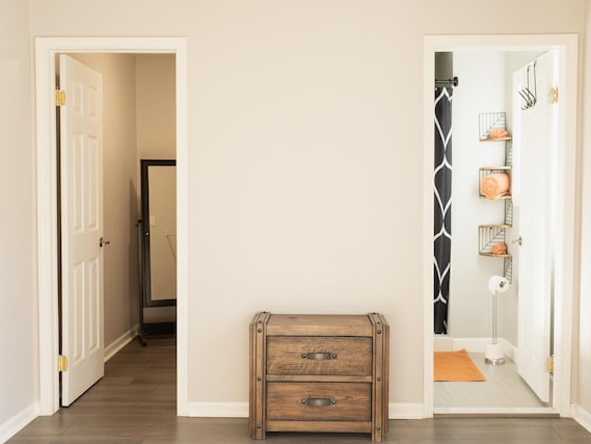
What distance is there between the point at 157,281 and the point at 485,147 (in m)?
3.01

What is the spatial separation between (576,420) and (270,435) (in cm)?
174

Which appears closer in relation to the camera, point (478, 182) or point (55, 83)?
point (55, 83)

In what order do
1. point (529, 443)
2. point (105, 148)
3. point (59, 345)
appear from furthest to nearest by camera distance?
point (105, 148), point (59, 345), point (529, 443)

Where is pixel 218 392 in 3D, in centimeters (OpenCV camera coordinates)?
(-45, 99, 386)

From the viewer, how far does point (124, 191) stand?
5.70 m

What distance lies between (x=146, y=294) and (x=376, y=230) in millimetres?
2717

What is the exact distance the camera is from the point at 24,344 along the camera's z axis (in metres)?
3.71

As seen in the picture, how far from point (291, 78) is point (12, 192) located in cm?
165

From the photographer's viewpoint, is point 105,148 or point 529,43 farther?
point 105,148

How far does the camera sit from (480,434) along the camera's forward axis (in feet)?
11.6

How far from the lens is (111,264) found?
537cm

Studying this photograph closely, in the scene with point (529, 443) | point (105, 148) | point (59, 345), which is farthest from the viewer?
point (105, 148)

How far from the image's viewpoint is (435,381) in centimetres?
455

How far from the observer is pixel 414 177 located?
149 inches

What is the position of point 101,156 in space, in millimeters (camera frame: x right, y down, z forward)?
(-1344, -453, 4588)

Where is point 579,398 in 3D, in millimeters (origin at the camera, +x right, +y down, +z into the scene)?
(1621, 1010, 3763)

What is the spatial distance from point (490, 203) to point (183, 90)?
279 cm

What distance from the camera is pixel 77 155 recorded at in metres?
4.14

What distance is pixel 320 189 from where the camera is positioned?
12.5 feet

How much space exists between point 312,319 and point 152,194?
2.65 meters

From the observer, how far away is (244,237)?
3.83 metres

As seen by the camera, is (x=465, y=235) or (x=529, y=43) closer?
(x=529, y=43)
